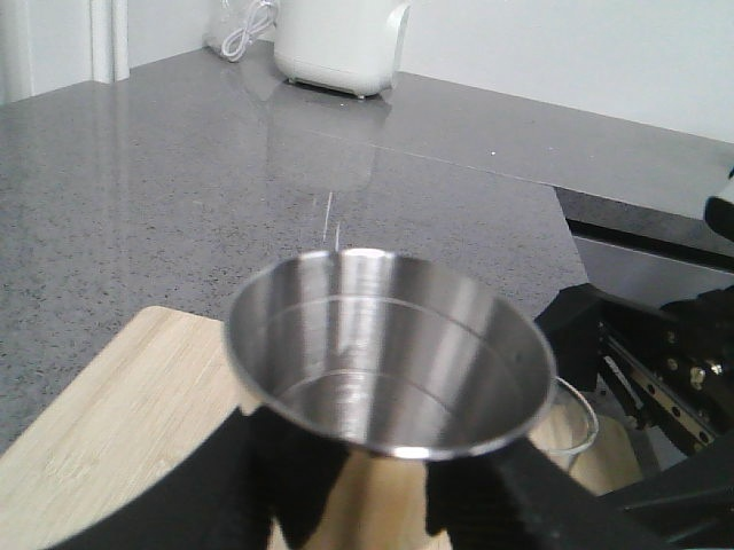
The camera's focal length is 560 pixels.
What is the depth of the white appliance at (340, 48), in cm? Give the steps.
True span ≈ 20.3 cm
Edges: (274, 48), (401, 48)
Span in the image = 401 - 274 = 127 px
Distance from the camera = focal length · true span / span in the image = 560 · 20.3 / 127 = 89.5 cm
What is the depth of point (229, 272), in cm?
40.8
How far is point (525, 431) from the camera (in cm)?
9.0
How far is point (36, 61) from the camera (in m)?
0.65
